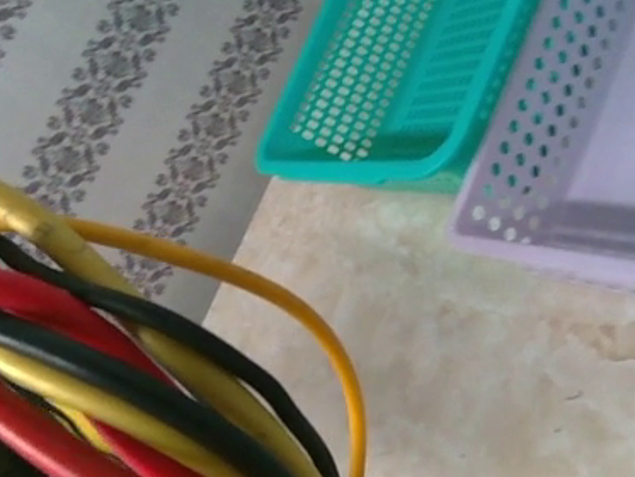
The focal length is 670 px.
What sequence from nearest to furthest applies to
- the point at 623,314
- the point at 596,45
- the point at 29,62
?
the point at 623,314, the point at 596,45, the point at 29,62

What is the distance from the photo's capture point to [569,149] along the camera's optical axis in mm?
435

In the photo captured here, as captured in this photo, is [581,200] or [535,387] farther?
[581,200]

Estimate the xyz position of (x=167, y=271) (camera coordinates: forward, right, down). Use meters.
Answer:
(0.827, -0.183, 0.042)

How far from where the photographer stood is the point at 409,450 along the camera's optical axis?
45.3 centimetres

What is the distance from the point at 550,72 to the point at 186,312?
0.56 meters

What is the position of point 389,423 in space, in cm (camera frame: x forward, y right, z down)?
(48.0, 5.2, 13.5)

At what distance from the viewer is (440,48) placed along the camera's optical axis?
0.64 metres

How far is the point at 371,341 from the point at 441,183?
5.78 inches

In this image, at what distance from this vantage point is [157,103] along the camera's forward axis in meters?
0.80

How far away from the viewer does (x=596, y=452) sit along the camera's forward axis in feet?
1.15

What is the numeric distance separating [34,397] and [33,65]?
2.455ft

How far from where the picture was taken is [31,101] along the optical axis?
72.8cm

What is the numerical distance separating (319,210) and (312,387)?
19.6 cm

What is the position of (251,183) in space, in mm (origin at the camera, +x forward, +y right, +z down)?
(869, -84, -69)

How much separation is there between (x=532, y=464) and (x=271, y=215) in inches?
18.07

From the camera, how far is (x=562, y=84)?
42.5cm

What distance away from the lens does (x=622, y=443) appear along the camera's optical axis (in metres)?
0.34

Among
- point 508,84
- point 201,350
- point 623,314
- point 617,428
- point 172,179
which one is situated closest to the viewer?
point 201,350

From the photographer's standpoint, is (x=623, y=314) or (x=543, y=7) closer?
(x=623, y=314)

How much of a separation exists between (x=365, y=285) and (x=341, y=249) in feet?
0.21

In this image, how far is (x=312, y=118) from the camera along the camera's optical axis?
614 millimetres

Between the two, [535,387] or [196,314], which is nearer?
[535,387]
